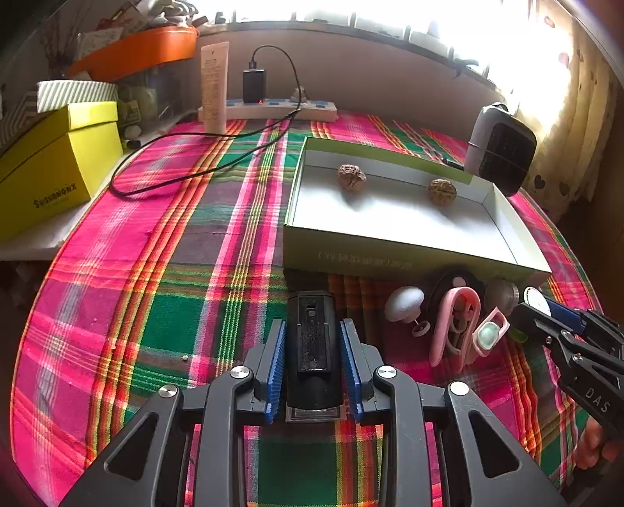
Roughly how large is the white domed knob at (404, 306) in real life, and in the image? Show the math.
Physical span ≈ 1.9 cm
Opposite edges: (404, 286), (404, 321)
Span in pixels = 321 - 286 = 35 px
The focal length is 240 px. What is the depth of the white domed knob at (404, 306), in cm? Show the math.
Distance from the camera = focal length × physical span / span in pixels = 240 × 1.9 / 35 = 13.0 cm
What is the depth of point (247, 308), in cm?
13.5
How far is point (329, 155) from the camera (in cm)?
23.2
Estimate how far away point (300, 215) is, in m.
0.189
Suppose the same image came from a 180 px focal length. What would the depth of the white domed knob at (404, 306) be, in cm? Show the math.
Distance from the camera = focal length × physical span / span in pixels = 180 × 1.9 / 35 = 9.8 cm
